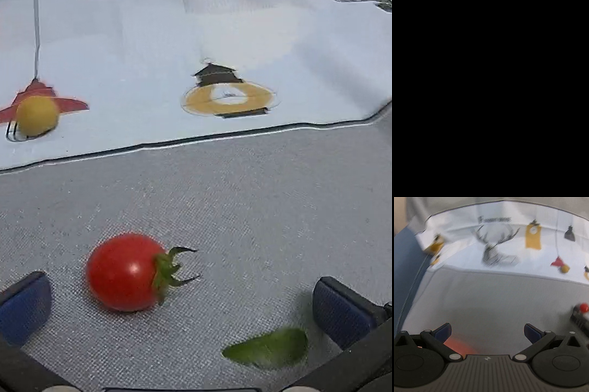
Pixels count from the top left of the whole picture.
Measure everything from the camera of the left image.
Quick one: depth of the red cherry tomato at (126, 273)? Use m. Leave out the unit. 0.142
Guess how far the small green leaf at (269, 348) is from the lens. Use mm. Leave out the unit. 136
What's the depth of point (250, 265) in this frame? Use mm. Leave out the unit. 165
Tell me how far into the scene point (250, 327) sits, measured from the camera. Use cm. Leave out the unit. 14.3
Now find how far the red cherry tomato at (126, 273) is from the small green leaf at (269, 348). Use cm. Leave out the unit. 5.7
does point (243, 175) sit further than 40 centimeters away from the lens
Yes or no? no
